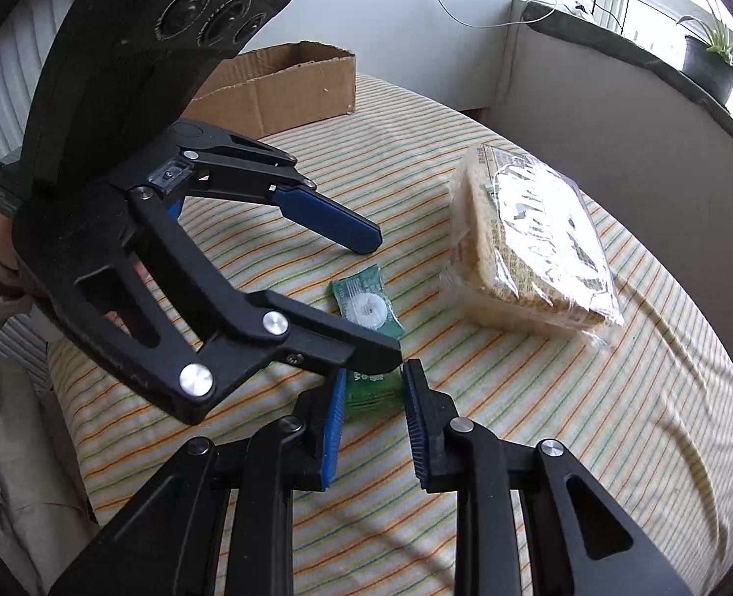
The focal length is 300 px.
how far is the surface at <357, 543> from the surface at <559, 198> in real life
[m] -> 0.193
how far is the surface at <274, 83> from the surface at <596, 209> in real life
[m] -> 0.289
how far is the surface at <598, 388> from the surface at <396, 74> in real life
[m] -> 0.546
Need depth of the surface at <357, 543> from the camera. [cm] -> 8.6
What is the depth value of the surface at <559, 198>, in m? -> 0.140
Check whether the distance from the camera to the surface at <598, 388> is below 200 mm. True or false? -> true
